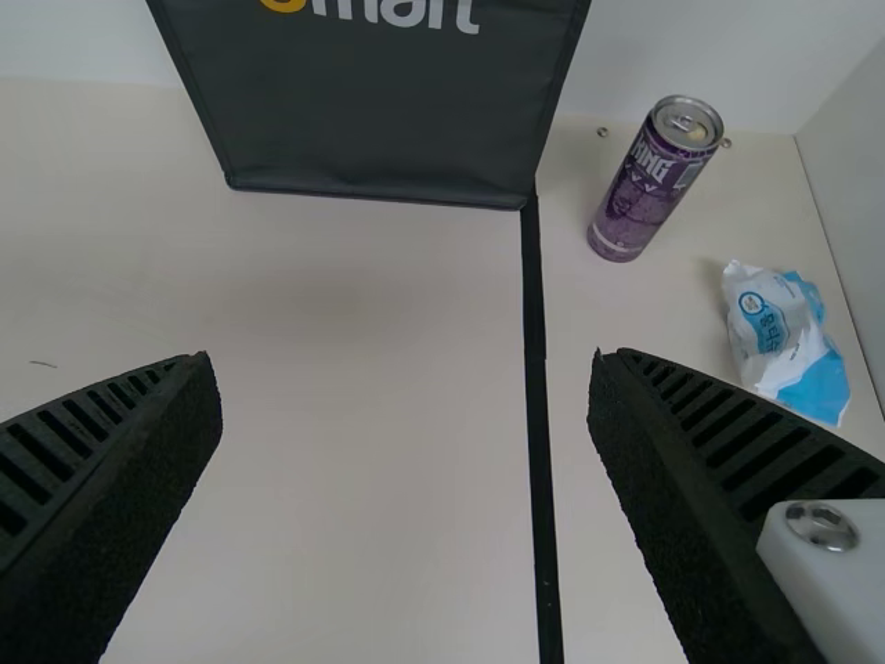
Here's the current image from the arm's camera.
How long is the purple can at column 656, row 179 from one end to the other?
A) 15.4 centimetres
B) 22.9 centimetres
=> A) 15.4 centimetres
the purple can at column 656, row 179 how wide
A) 1.2 centimetres
B) 5.4 centimetres
C) 0.6 centimetres
D) 2.6 centimetres
=> B) 5.4 centimetres
Can you tell how far the blue-white package at column 788, row 340 is from the camera?
A) 27.5 centimetres
B) 17.4 centimetres
C) 43.5 centimetres
D) 68.9 centimetres
=> C) 43.5 centimetres
